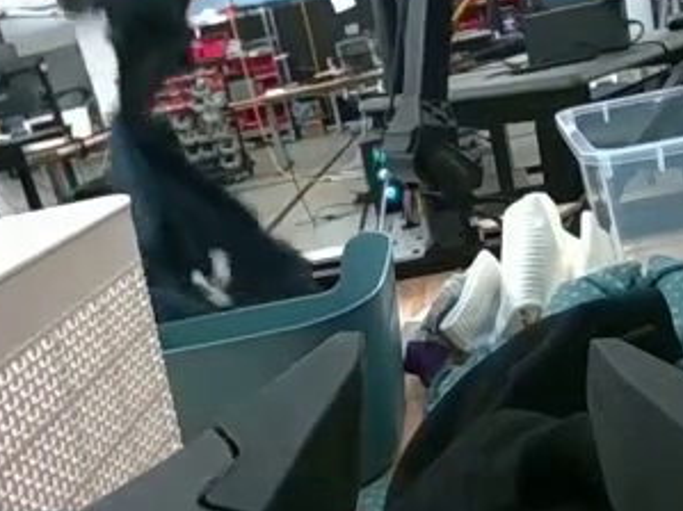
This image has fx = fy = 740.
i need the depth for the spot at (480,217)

Approx. 80.6 centimeters

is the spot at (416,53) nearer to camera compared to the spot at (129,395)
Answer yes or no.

No

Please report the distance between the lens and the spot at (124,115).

Approx. 60.9 centimeters

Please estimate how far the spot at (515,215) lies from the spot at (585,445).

Approx. 31.7 centimeters

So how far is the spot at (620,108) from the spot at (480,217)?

Approx. 19.3 centimeters

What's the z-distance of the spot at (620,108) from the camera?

Approx. 68.6 centimeters

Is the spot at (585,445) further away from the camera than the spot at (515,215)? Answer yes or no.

No

